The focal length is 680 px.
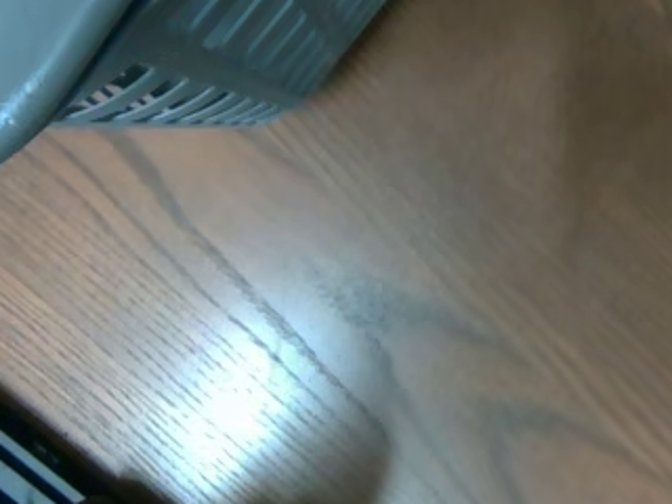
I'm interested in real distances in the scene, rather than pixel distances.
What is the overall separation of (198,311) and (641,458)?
259 mm

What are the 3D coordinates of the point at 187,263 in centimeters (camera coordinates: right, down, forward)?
(-7.8, 0.7, 39.2)

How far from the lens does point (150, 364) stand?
39.9 centimetres

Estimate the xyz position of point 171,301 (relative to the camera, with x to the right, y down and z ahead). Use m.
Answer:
(-0.088, 0.028, 0.395)

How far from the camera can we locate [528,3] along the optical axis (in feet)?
1.151

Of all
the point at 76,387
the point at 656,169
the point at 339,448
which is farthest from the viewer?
the point at 76,387

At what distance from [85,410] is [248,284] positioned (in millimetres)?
120

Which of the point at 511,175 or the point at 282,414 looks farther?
the point at 282,414

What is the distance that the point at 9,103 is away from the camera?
0.103 m

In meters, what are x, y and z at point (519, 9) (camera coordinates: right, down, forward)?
(0.096, -0.126, 0.352)

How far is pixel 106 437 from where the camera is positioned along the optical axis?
406 millimetres

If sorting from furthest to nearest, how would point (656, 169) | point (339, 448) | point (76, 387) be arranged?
point (76, 387) → point (339, 448) → point (656, 169)

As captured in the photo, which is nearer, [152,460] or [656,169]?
[656,169]

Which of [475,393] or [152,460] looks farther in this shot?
[152,460]

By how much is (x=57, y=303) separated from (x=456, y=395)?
22.7cm

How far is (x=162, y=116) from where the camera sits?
218 mm

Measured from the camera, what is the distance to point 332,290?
37.8 centimetres

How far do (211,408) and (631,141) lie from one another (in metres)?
0.272

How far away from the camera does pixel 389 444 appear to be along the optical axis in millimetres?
376

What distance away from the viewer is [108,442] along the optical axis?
406 mm

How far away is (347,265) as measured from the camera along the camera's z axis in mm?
376

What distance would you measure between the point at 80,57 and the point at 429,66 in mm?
281

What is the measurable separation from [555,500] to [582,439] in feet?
0.126
